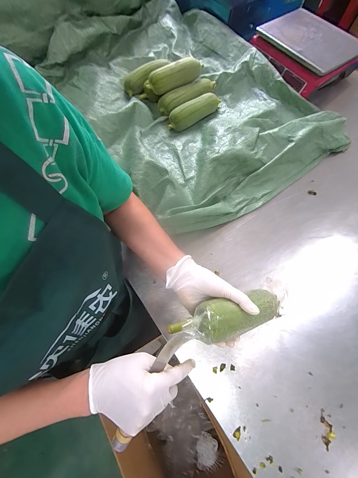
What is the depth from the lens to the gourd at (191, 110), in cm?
65.9
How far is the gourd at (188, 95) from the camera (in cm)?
67.1
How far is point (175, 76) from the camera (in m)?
0.623
